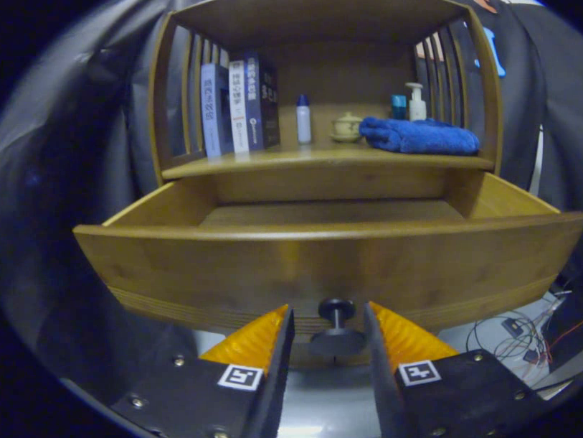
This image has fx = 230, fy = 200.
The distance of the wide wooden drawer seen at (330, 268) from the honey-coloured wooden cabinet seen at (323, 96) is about 60 cm.
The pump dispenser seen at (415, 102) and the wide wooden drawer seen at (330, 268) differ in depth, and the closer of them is the wide wooden drawer.
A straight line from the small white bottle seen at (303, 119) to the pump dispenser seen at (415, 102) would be 28 cm long.
